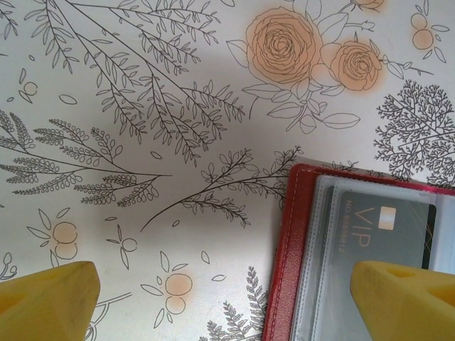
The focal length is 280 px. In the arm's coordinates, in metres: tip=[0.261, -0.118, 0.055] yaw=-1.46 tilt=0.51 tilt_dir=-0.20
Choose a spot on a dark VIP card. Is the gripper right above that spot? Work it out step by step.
Dark VIP card: pixel (382, 229)
Spot straight below the gripper: (220, 243)
Offset right in the picture ≈ 0.087 m
Offset up in the picture ≈ 0.003 m
Picture right, in the arm's axes = (cos(yaw), sin(yaw)) = (cos(-1.46), sin(-1.46)) = (0.111, -0.994)
Picture up, in the arm's axes = (-sin(yaw), cos(yaw)) = (0.994, 0.111)
Move = offset right × picture right + offset up × picture up = 0.087 × (0.111, -0.994) + 0.003 × (0.994, 0.111) = (0.013, -0.086) m
New position = tip + move = (0.261, -0.118) + (0.013, -0.086) = (0.274, -0.204) m
Distance to move = √(0.013² + (-0.086)²) = 0.087 m
Lined up (within 0.02 m)? 0.087 ≥ 0.02, so no
